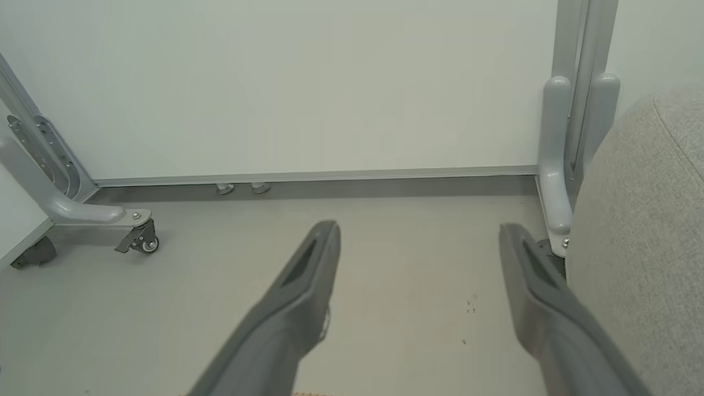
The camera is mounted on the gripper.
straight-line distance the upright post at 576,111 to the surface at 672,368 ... 0.485 m.
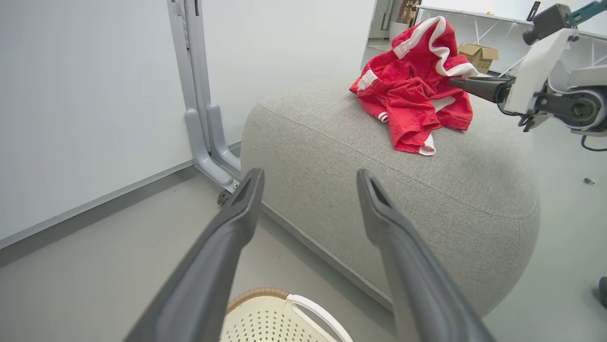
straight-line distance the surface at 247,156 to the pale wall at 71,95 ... 0.359 m.
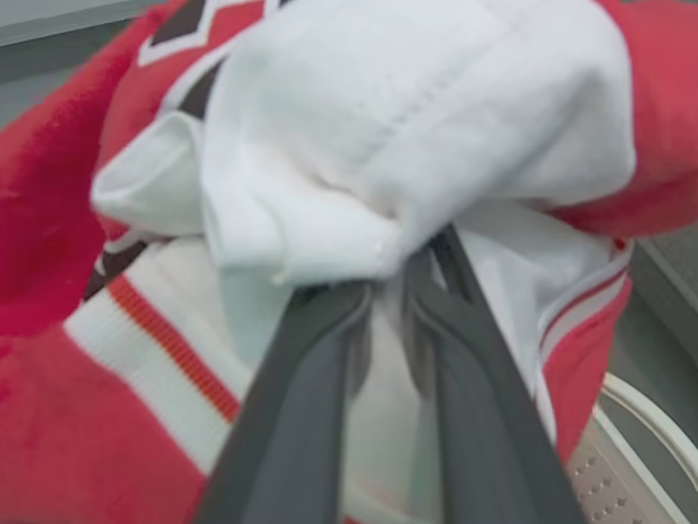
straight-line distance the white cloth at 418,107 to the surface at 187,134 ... 0.032 m.
